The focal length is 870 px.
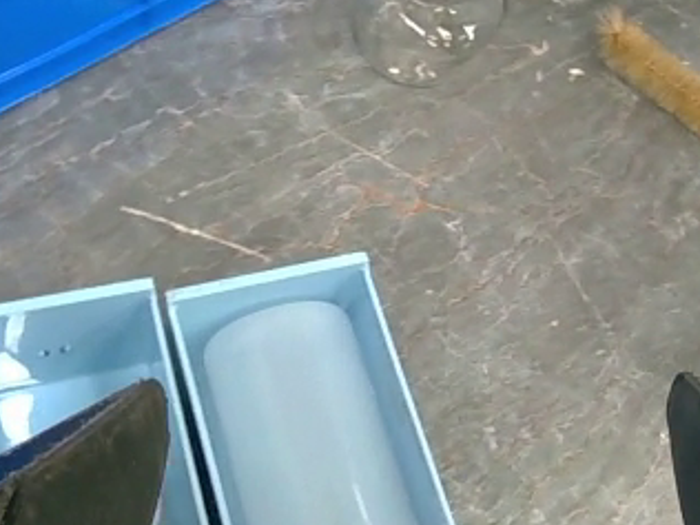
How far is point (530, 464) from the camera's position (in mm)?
379

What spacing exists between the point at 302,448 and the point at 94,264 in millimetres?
138

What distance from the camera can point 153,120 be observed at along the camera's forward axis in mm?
422

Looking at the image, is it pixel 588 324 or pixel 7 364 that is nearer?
pixel 7 364

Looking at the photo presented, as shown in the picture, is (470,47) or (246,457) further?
(470,47)

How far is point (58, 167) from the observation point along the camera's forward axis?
0.403m

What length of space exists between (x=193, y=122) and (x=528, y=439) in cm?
21.6

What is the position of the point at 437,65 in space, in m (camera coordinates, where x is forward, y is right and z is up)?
(0.438, 0.045, 0.099)

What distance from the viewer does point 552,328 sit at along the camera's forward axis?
410 millimetres

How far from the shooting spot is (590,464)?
383mm

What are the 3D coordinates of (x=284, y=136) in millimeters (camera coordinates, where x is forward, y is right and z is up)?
(431, -31, 61)

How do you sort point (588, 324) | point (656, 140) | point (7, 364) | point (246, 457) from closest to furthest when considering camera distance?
point (246, 457)
point (7, 364)
point (588, 324)
point (656, 140)

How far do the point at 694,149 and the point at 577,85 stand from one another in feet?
0.246

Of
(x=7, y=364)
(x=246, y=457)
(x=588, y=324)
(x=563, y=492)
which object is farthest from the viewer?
(x=588, y=324)

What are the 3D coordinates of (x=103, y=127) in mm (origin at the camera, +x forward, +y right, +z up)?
(416, -114, 62)

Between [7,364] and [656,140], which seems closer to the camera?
[7,364]

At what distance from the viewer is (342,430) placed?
312mm

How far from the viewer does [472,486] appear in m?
0.371

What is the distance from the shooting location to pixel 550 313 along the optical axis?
1.356 feet

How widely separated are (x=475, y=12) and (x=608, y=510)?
242 mm

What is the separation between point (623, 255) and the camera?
43.5cm

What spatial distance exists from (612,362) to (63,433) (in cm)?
33.3

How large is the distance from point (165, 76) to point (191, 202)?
0.231 feet
